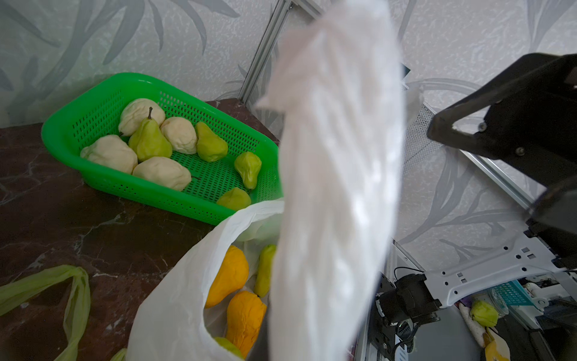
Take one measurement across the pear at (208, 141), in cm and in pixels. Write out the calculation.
Physical span ≈ 5.9 cm
Edges: (198, 154), (215, 134)
Span in the image = sqrt((215 - 198)^2 + (154 - 134)^2) = 26 px
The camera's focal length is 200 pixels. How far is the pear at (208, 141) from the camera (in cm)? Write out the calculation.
Distance from the camera = focal length * physical span / span in the image = 200 * 5.9 / 26 = 45.4 cm
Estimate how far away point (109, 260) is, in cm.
29.6
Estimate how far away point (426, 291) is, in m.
0.427
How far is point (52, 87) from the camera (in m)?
0.363
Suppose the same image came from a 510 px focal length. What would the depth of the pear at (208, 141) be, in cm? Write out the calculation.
Distance from the camera = focal length * physical span / span in the image = 510 * 5.9 / 26 = 115.7 cm
